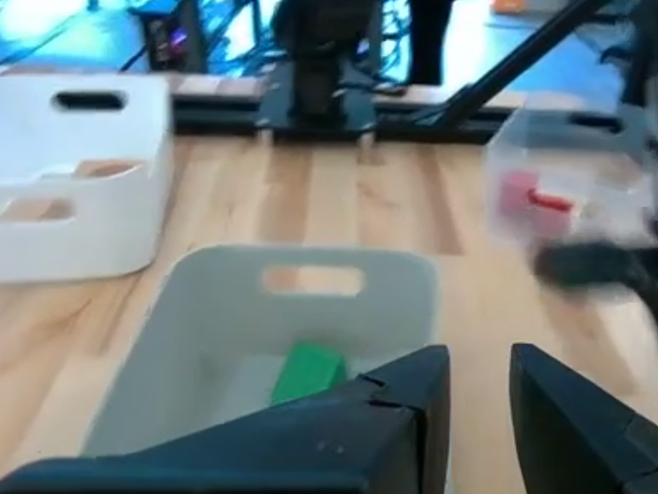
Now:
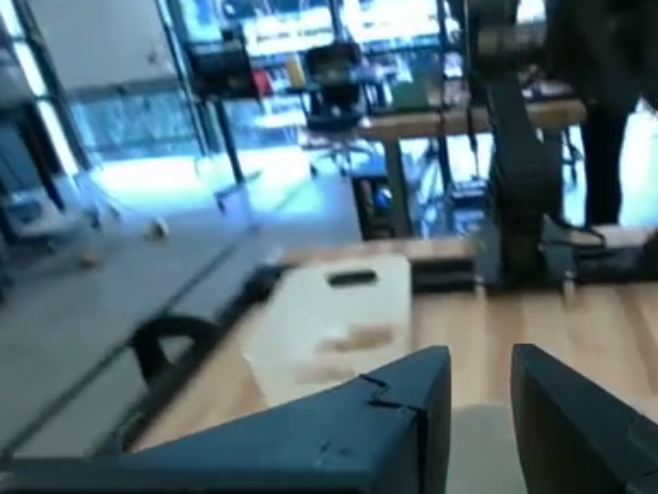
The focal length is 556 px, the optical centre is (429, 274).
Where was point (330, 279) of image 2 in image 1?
[58, 96]
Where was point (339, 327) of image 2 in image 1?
[67, 159]
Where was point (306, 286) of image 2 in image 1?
[18, 98]
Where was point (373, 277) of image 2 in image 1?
[122, 103]
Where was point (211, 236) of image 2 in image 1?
out of view
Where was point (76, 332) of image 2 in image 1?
out of view
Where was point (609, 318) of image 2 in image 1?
[405, 175]
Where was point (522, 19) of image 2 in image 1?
out of view
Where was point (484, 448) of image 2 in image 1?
[232, 300]
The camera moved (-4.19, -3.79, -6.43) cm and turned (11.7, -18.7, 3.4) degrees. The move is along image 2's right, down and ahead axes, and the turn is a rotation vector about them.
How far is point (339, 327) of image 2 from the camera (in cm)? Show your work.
Same point in image 1: (67, 159)
Lens distortion: small
Without the rotation = (67, 159) rotated by (-11.7, 18.7, -3.4) degrees = (288, 296)
Parallax in x = 288 − 339 = -51 px
Pixels from centre = 288 − 429 = -141 px
Depth = (focal length × move right − pixels from centre × move ahead) / parallax = (556 × (-4.19) − (-141) × (-6.43)) / (-51) = (-2329.64 − 906.63) / (-51) = -3236.27 / (-51) = 63.5 cm
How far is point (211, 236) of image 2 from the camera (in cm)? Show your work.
Same point in image 1: out of view, so can't triangulate
Depth by eye ≈ 360.5 cm
